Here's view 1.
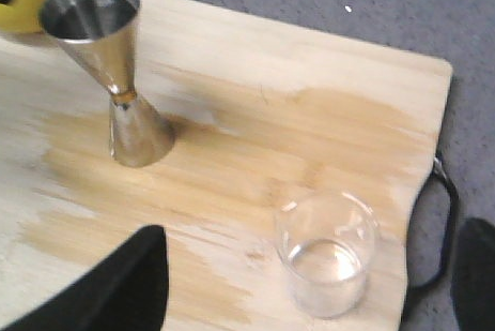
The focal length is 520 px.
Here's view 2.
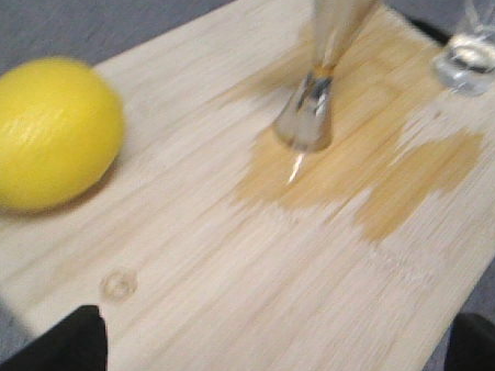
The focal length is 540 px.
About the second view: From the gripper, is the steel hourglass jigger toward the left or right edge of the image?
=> right
